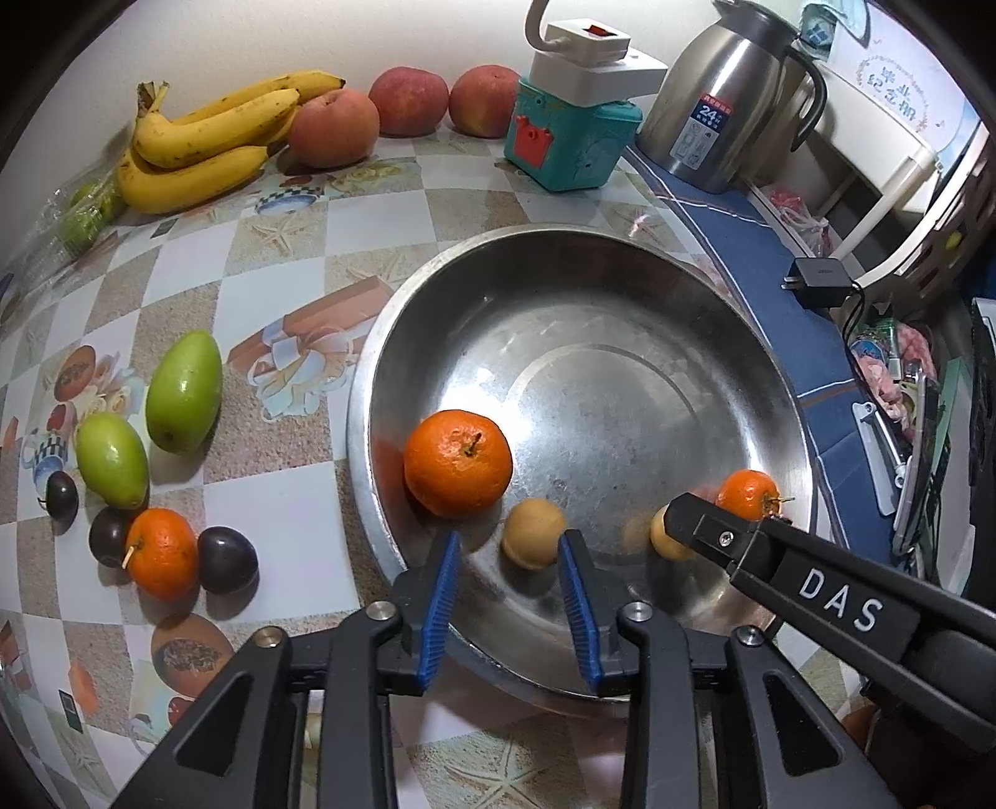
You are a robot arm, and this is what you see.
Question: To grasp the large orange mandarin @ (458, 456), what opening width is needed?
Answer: 1.5 in

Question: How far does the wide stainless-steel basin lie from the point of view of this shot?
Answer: 7.6 in

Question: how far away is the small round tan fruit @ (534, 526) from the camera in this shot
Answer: 5.3 in

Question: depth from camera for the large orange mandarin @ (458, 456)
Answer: 4.9 in

